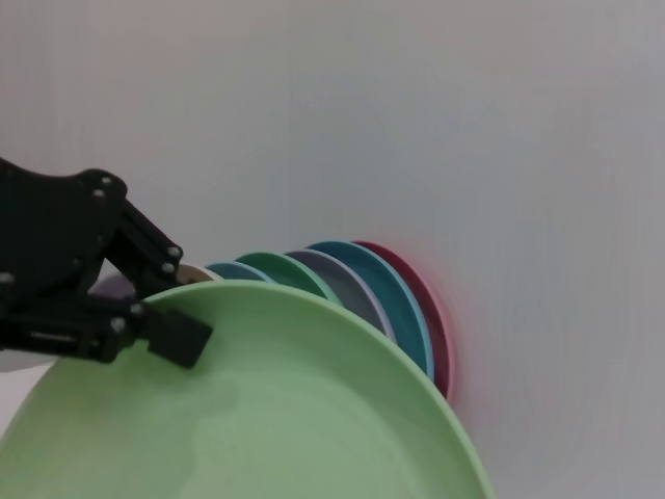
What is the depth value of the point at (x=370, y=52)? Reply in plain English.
The depth of the point at (x=370, y=52) is 525 mm.
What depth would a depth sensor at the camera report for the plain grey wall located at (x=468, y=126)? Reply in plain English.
As far as I can tell, the plain grey wall located at (x=468, y=126) is 479 mm from the camera.
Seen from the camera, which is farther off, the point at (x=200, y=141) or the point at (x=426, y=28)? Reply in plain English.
Of the point at (x=200, y=141) and the point at (x=426, y=28), the more distant from the viewpoint is the point at (x=200, y=141).
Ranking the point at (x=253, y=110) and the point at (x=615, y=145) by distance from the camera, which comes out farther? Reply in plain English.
Of the point at (x=253, y=110) and the point at (x=615, y=145), the one with the larger depth is the point at (x=253, y=110).
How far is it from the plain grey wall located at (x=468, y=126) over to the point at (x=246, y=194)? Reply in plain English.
From the plain grey wall located at (x=468, y=126) to the point at (x=246, y=194) it is 236 mm.
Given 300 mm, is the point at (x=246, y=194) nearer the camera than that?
no
